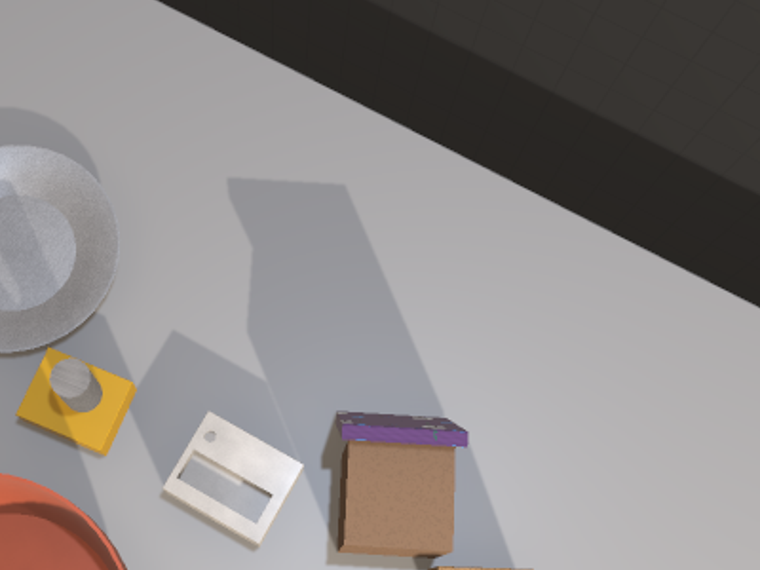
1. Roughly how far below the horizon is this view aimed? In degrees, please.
71 degrees
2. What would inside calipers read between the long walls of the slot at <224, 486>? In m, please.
0.026 meters
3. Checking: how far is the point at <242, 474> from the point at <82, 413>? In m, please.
0.139 meters
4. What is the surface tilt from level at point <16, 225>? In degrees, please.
0 degrees
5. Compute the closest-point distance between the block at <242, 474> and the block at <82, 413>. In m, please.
0.059 meters
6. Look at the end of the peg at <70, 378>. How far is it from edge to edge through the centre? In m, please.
0.031 meters
